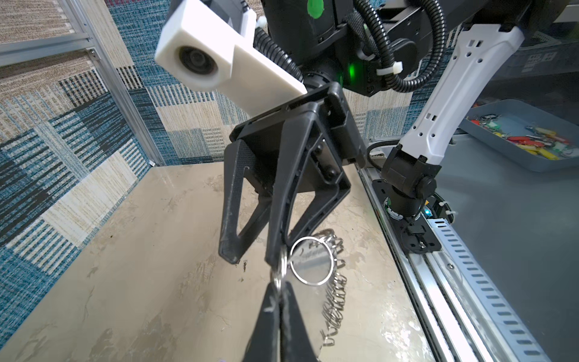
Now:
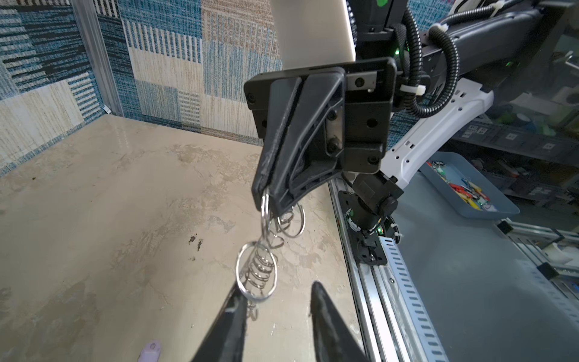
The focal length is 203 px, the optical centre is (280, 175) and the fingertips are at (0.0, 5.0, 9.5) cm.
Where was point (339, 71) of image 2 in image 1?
[310, 109]
